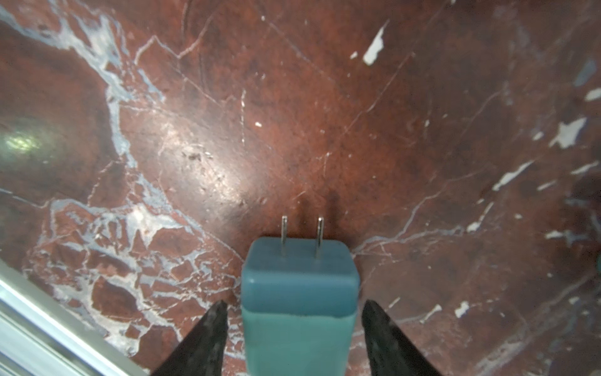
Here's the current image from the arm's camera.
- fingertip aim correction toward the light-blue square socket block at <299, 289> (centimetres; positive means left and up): (-0.3, 2.4)
